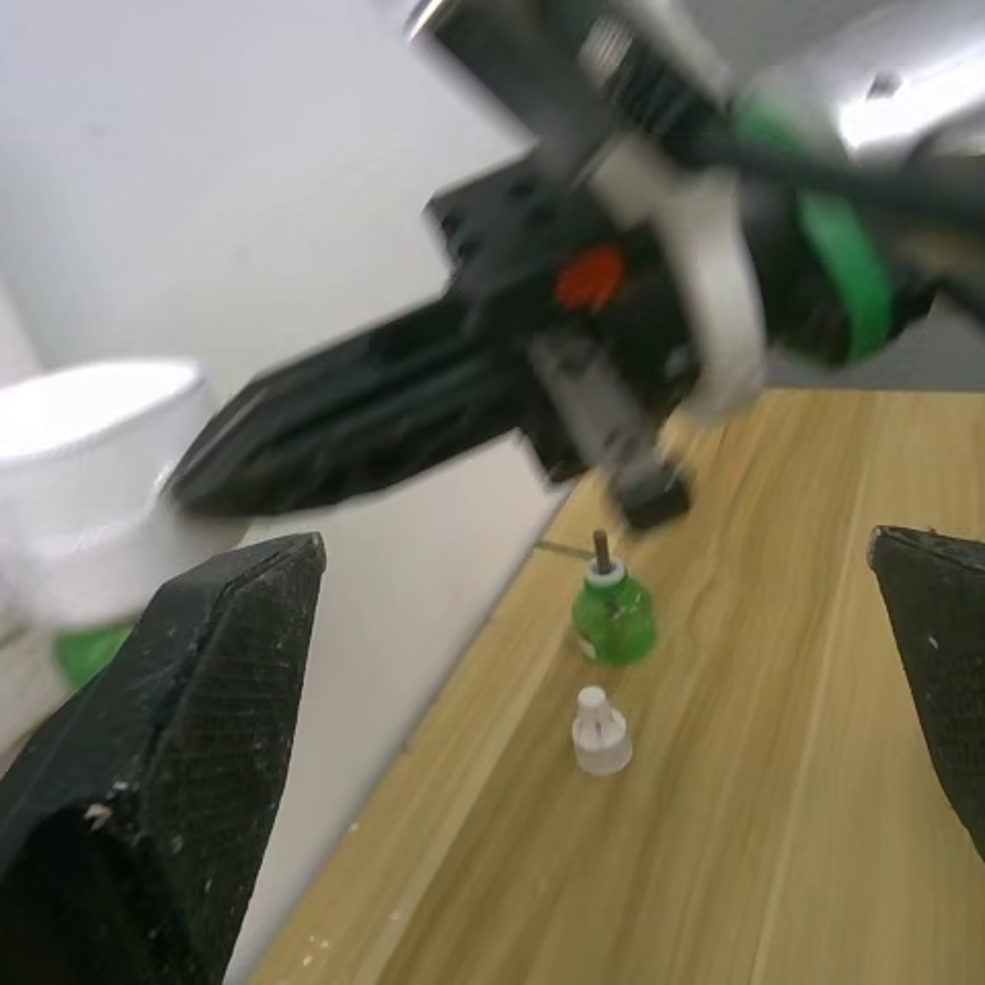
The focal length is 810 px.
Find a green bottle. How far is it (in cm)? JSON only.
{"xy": [612, 606], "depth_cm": 43.9}
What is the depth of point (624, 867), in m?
0.342
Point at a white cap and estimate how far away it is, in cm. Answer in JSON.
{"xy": [604, 750], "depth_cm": 37.8}
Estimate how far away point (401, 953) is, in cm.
33.4
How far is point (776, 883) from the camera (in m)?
0.321
